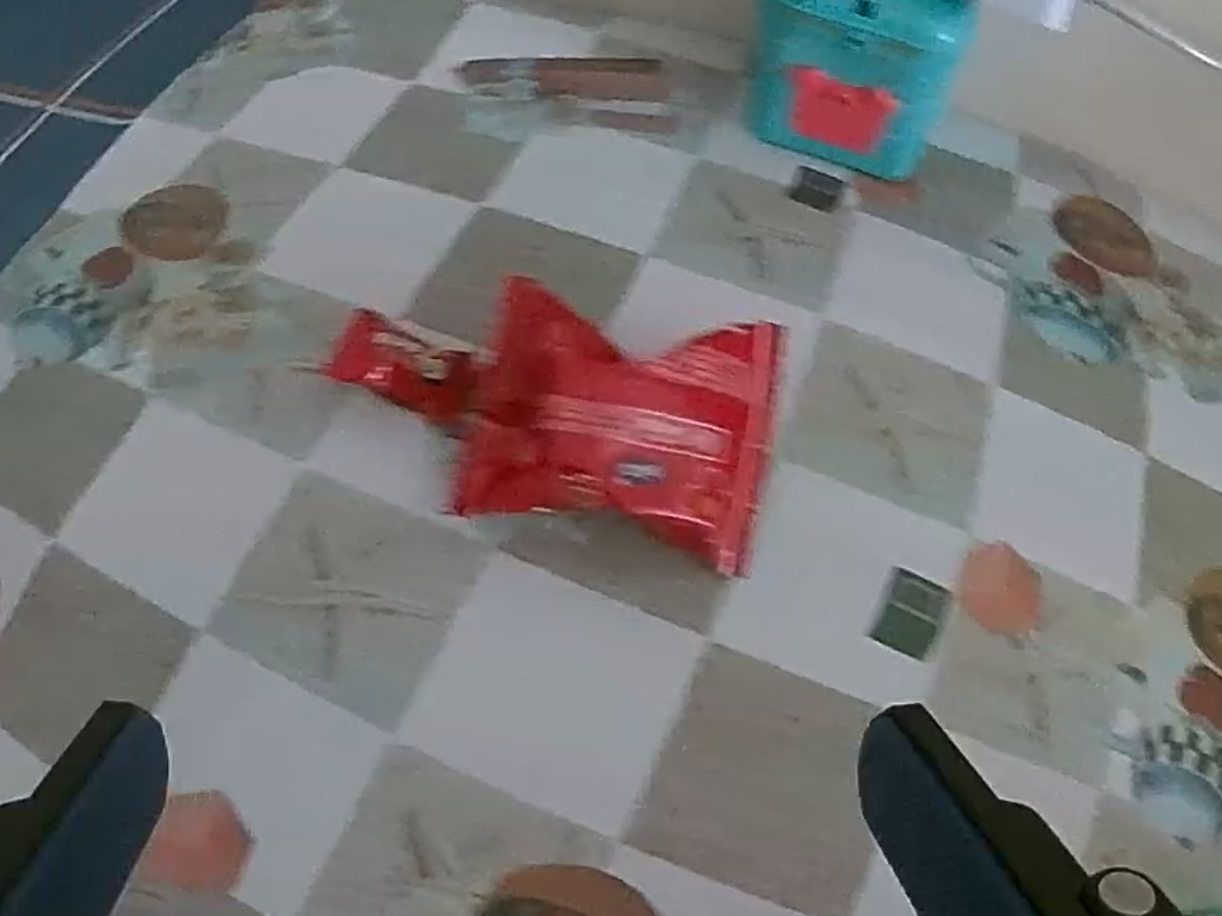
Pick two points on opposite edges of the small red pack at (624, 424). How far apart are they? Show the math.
Physical span ≈ 8.3 cm
Opposite edges: (479, 396), (768, 453)
Span in the image = √((768 - 479)² + (453 - 396)²) = 295 px
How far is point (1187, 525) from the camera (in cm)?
22.9
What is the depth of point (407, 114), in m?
0.341
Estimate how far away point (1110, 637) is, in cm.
21.5
